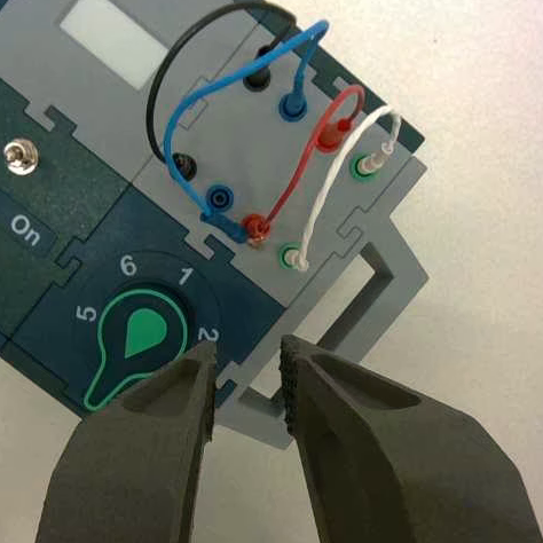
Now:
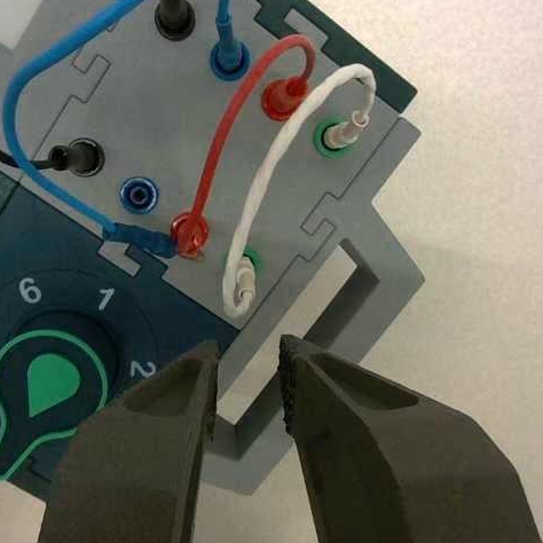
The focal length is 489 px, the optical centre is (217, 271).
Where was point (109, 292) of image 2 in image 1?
[188, 271]
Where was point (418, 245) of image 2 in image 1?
hidden
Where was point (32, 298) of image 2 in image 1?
[129, 271]
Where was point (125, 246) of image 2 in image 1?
[206, 235]
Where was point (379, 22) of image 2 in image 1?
[394, 94]
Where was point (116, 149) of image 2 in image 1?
[205, 164]
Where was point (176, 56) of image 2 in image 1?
[255, 102]
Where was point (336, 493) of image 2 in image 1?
on the gripper
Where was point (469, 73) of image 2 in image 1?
[463, 137]
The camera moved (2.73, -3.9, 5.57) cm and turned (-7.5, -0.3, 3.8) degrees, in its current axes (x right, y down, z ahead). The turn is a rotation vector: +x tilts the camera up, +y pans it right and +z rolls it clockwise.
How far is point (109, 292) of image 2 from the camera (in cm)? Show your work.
Same point in image 1: (188, 271)
Lens distortion: small
With the camera's turn undone = (188, 271) rotated by (7.5, 0.3, -3.8) degrees = (188, 209)
Parallax in y = 209 − 292 = -83 px
Pixels from centre = 209 − 271 = -62 px
Depth = (focal length × move down − pixels from centre × move ahead) / parallax = (489 × (-3.9) − (-62) × 5.57) / (-83) = (-1907.1 − (-345.34)) / (-83) = -1561.76 / (-83) = 18.8 cm
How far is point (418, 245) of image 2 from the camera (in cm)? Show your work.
Same point in image 1: hidden, so can't triangulate
Depth ≈ 27.4 cm
